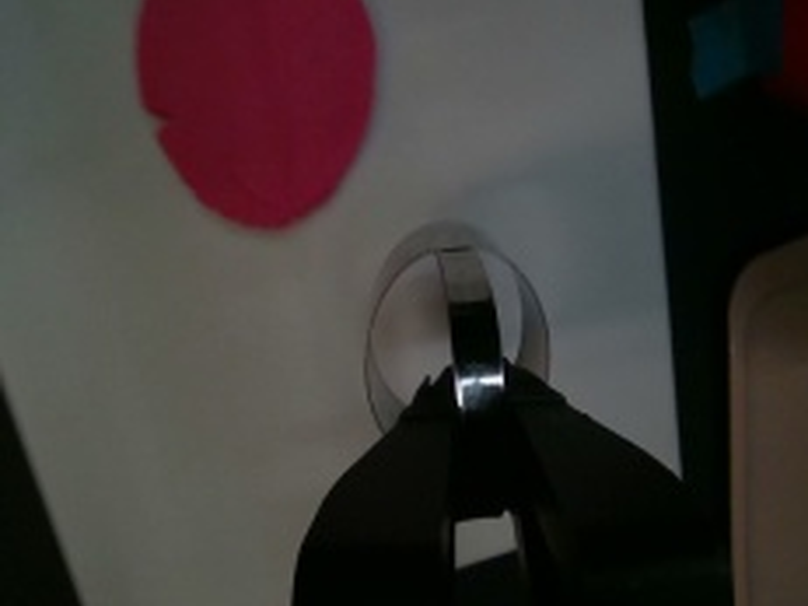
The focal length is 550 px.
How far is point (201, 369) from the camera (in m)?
0.20
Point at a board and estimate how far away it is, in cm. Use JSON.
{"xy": [526, 92], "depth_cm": 19.8}
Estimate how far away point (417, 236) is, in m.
0.20
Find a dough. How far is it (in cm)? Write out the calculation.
Position in the image: (257, 68)
Edge pixels: (138, 75), (372, 75)
Apparent size = 372 - 138 = 234 px
Actual size ≈ 7.8 cm
Distance = focal length · actual size / apparent size = 550 · 7.8 / 234 = 18.3 cm
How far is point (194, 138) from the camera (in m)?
0.19
